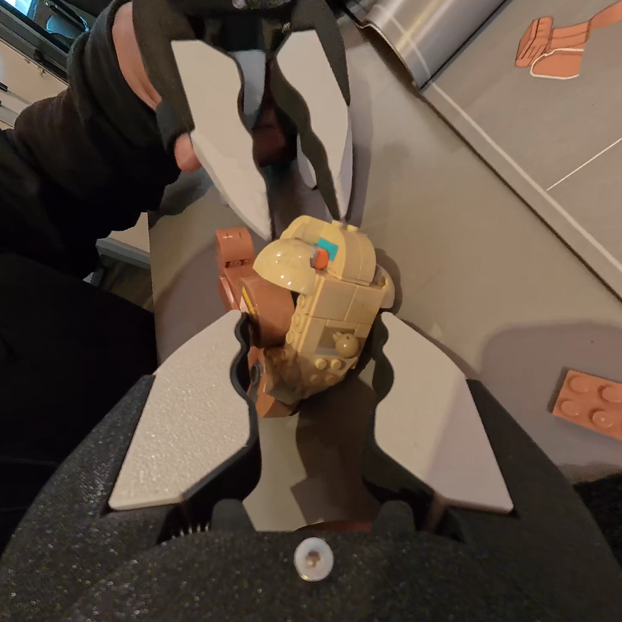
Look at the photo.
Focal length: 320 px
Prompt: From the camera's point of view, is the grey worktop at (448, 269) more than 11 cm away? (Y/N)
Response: Y

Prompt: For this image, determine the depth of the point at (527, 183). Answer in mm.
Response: Roughly 132 mm.

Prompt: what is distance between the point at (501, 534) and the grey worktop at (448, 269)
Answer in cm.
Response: About 11.3 cm, straight-line.

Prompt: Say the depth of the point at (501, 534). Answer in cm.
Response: Estimated at 5.3 cm.

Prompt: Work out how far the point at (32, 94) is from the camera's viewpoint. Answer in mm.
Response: It's about 2851 mm away.

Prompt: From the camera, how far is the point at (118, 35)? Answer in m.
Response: Close to 0.234 m.

